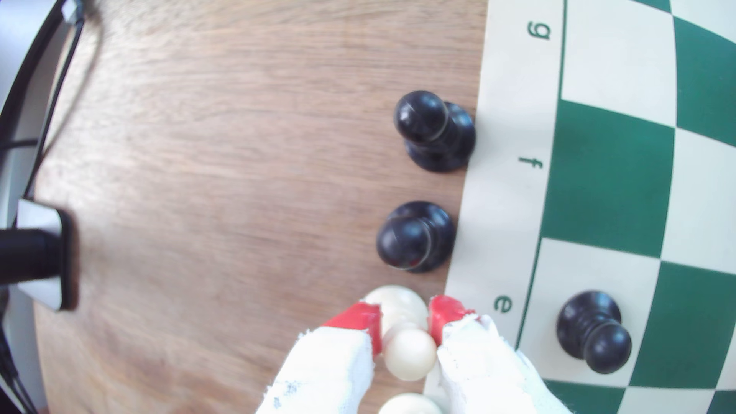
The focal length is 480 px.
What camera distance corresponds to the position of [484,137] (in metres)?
0.121

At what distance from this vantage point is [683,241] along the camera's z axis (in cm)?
10.8

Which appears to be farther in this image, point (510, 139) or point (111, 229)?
point (111, 229)

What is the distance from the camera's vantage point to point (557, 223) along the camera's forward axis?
0.117 metres

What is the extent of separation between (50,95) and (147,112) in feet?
0.265

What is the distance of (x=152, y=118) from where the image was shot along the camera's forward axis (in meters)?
0.144

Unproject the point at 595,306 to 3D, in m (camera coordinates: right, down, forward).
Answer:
(0.054, 0.023, 0.110)

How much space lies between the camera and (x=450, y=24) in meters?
0.122

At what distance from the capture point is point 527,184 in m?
0.118

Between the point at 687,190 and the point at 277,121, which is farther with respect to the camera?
the point at 277,121

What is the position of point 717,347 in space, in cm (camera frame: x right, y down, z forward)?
(10.3, 4.1, 10.4)

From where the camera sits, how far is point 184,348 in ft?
0.466

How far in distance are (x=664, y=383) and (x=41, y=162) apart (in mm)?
262

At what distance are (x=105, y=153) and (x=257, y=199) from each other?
73mm

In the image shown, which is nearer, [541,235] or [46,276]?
[541,235]

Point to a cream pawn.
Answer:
(410, 404)

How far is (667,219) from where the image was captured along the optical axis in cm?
10.9

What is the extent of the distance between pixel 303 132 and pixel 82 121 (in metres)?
0.106
